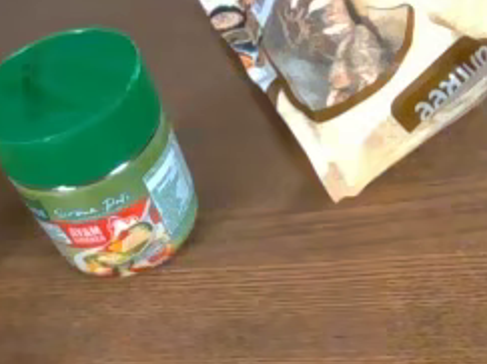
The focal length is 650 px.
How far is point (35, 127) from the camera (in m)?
0.229
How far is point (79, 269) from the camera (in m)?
0.293
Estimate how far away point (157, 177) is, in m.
0.252
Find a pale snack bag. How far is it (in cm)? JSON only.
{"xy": [371, 49], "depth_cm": 29.4}
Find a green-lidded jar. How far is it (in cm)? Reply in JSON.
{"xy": [69, 117], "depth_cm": 22.8}
